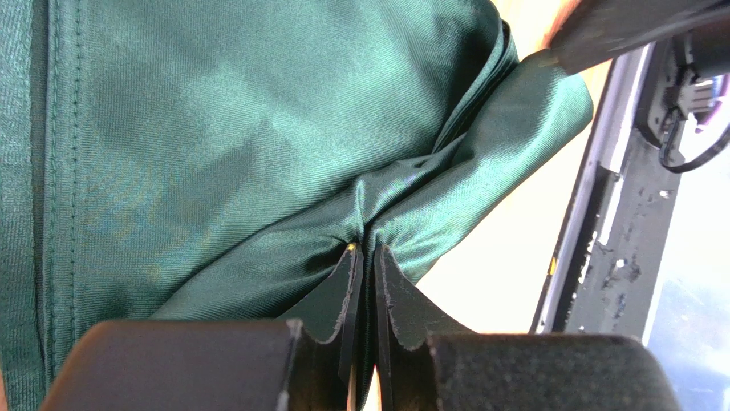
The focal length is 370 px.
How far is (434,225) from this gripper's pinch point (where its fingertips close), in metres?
0.03

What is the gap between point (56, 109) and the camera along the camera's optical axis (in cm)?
10.2

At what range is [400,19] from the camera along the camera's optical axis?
16.5 cm

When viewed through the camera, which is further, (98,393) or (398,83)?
(398,83)

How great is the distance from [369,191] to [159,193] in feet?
0.24

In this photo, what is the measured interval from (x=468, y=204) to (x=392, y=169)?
0.113 feet

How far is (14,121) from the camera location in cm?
9.7

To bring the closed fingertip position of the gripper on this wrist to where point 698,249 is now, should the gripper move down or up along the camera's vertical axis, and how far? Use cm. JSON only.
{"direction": "down", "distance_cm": 2.3}

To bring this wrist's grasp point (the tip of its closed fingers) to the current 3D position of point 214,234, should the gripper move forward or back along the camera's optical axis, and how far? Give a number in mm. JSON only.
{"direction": "back", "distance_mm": 23}

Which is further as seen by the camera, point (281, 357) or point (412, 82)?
point (412, 82)

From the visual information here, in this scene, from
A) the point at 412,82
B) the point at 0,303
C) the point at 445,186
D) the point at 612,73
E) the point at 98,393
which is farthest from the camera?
the point at 612,73

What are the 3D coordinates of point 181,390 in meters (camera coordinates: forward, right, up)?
(0.030, -0.015, -0.015)

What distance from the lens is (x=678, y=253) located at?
35.1 cm

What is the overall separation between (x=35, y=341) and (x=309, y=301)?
0.08 meters

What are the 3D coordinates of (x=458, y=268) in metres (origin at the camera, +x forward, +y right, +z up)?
(0.196, 0.047, -0.031)

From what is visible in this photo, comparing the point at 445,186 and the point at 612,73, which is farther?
the point at 612,73

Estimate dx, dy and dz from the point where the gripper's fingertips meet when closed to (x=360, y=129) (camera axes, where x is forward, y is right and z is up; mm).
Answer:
(8, -4, 53)

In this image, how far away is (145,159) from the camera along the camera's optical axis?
0.379 feet

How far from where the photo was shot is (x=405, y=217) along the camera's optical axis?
5.69 inches

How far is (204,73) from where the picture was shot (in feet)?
0.40

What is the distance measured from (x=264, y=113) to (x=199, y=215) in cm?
4.3

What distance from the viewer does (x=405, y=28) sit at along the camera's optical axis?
0.17 metres

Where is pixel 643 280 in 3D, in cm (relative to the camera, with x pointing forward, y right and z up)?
(31.0, 23.1, -6.0)

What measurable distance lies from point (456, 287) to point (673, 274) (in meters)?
0.28

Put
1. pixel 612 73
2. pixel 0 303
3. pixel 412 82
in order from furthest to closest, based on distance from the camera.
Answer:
pixel 612 73 > pixel 412 82 > pixel 0 303

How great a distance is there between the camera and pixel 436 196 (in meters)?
0.15
